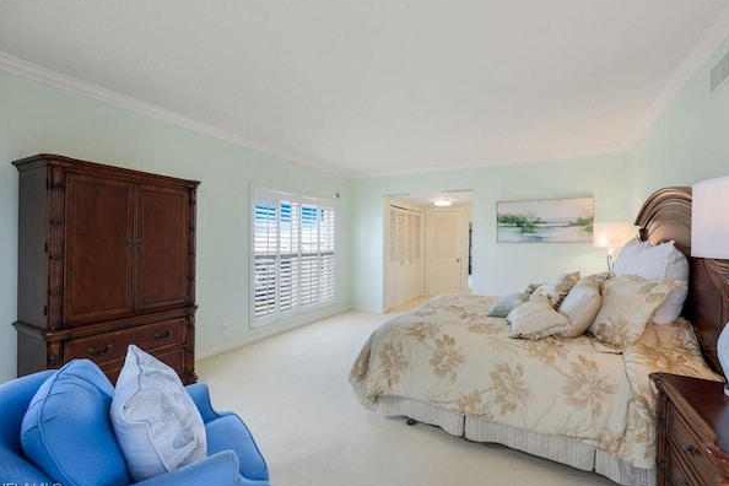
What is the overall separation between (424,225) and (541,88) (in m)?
5.34

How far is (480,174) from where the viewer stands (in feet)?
16.4

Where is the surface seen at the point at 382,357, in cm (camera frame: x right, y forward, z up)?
(13, 237, -81)

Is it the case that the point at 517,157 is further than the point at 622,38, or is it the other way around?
the point at 517,157

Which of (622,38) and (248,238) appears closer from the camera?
(622,38)

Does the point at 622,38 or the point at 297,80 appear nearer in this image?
the point at 622,38

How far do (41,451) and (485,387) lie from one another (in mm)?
1945

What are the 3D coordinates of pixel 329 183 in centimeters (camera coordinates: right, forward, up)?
(-57, 554, 98)

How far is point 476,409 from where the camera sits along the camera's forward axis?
202cm

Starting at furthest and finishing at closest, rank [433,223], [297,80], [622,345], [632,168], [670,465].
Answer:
1. [433,223]
2. [632,168]
3. [297,80]
4. [622,345]
5. [670,465]

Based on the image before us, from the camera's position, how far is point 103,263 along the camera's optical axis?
2.43 m

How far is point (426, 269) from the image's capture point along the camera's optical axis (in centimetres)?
791

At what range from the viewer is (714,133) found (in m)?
1.92

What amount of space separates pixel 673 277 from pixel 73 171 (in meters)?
3.80

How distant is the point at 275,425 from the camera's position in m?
2.37

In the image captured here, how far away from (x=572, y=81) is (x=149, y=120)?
144 inches

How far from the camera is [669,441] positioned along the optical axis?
1.42m

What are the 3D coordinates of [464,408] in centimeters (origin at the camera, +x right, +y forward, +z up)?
(62, 205, -102)

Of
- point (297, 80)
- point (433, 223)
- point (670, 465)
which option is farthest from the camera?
point (433, 223)

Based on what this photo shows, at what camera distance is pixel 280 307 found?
4.58 m

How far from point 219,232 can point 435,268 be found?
529 cm

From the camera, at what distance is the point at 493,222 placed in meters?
4.87

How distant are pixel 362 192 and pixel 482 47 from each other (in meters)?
4.02
